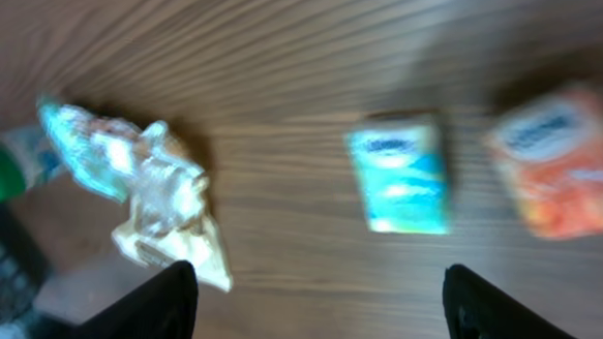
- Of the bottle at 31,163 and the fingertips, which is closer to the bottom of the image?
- the fingertips
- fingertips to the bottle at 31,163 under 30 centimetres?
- no
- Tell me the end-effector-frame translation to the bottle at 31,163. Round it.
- left 33 centimetres, down 9 centimetres, forward 25 centimetres
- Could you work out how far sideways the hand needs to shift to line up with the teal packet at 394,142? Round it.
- right 4 centimetres
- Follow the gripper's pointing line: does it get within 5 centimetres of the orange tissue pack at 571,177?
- no
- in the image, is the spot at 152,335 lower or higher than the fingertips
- lower
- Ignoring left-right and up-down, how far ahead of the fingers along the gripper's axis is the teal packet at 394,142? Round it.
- around 11 centimetres
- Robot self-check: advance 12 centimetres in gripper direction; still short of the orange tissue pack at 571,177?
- no
